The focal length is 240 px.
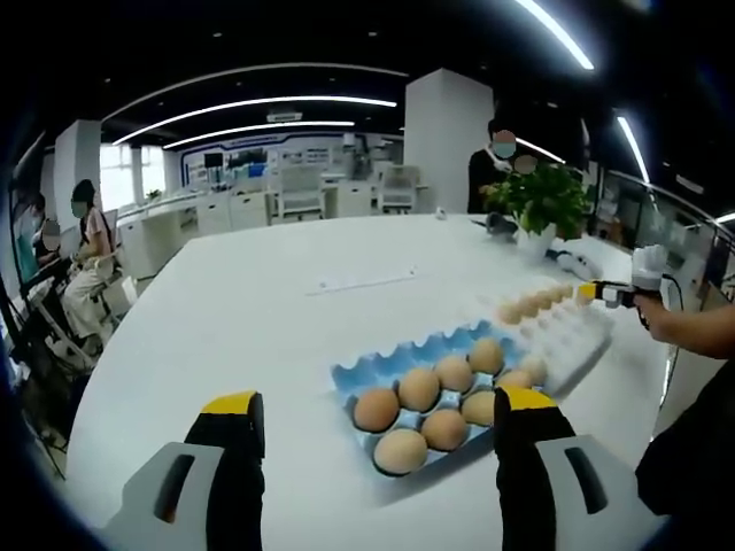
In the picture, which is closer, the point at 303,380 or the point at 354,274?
the point at 303,380

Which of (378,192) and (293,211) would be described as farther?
(378,192)

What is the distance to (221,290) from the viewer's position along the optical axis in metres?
0.446

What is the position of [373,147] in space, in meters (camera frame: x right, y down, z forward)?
(-0.026, -3.532, 5.857)

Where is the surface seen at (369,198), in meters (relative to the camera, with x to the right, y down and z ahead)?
(-0.062, -0.911, 2.623)

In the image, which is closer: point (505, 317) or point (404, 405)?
point (404, 405)

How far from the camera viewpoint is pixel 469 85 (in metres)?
2.488

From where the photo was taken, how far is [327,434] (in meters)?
0.204

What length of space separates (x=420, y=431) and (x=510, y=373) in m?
0.118

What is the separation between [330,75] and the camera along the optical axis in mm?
3040

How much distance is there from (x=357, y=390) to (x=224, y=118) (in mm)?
6867

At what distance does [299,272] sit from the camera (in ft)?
1.746

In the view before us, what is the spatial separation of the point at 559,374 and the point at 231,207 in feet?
8.656

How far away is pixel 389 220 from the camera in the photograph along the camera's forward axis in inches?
39.54

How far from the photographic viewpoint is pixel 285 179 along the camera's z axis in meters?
2.180

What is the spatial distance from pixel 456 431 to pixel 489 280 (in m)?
0.426

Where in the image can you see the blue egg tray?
[397,373]

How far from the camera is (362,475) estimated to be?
165 mm
